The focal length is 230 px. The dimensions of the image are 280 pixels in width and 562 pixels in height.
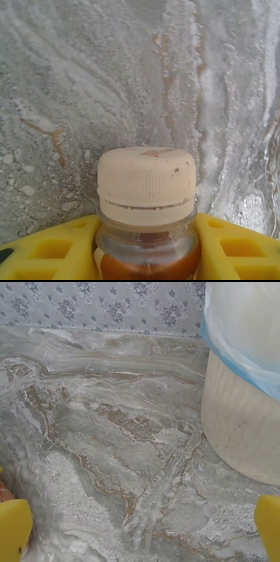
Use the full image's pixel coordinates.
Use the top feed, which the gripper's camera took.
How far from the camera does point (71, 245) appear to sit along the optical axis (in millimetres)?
67

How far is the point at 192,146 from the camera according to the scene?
0.358 feet

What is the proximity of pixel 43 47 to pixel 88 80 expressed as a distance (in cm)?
1.7

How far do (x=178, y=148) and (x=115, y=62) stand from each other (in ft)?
0.155

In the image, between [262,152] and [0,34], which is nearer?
[0,34]

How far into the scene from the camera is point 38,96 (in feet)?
0.234

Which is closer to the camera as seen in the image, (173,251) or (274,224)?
(173,251)

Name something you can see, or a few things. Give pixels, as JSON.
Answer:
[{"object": "small clear bottle", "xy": [146, 193]}]

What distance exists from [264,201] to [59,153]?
14.1 cm

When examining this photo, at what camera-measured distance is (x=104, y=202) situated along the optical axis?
70 mm

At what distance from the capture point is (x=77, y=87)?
0.077 m

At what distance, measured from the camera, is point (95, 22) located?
2.95 inches

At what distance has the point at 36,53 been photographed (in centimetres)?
6.9

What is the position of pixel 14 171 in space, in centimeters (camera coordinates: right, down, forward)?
(-4.0, 1.0, 7.3)

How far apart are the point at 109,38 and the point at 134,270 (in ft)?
0.240

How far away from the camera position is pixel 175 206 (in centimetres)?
6.8

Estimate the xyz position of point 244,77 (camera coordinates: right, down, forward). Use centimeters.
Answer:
(5.4, -3.2, 11.7)

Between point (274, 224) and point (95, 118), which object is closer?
point (95, 118)
